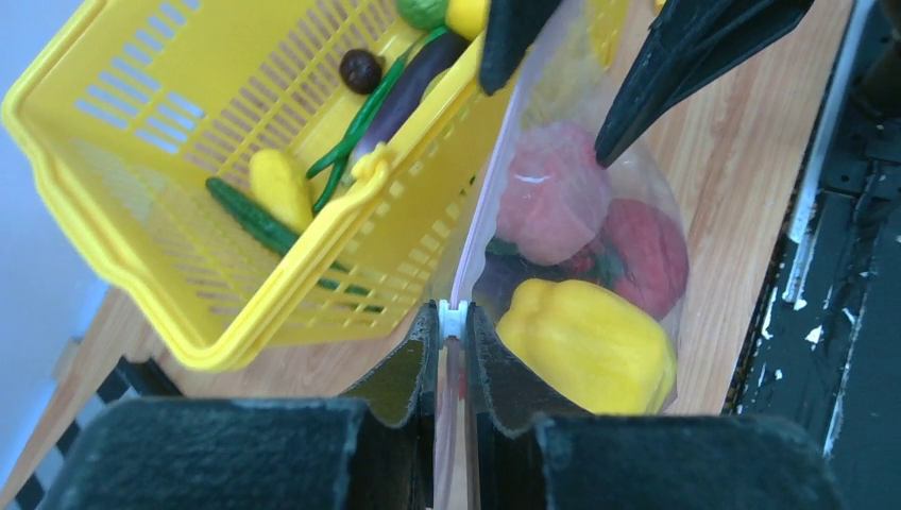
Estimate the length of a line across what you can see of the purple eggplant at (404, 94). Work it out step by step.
Actual size ≈ 17.8 cm
Endpoints: (351, 159), (455, 34)
Apparent size = √((455 − 351)² + (159 − 34)²) = 163 px
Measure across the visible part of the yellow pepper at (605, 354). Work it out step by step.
Actual size ≈ 8.8 cm
Endpoints: (512, 299), (668, 392)
Apparent size = √((668 − 512)² + (392 − 299)²) = 182 px
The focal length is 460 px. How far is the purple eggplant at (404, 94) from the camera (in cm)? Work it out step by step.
Distance from the camera = focal length × actual size / apparent size = 460 × 17.8 / 163 = 50.2 cm
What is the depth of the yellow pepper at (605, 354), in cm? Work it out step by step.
Distance from the camera = focal length × actual size / apparent size = 460 × 8.8 / 182 = 22.2 cm
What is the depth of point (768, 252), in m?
0.400
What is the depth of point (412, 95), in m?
0.486
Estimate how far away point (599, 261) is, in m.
0.243
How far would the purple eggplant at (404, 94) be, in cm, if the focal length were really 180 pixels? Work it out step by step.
Distance from the camera = focal length × actual size / apparent size = 180 × 17.8 / 163 = 19.7 cm
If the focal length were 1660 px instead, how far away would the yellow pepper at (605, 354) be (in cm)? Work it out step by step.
Distance from the camera = focal length × actual size / apparent size = 1660 × 8.8 / 182 = 80.3 cm
